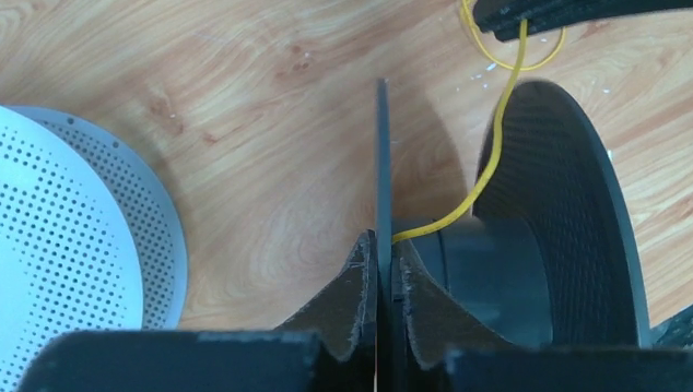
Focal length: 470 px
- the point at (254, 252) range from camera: 0.310 m
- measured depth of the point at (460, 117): 0.299 m
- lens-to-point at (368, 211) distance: 0.305 m
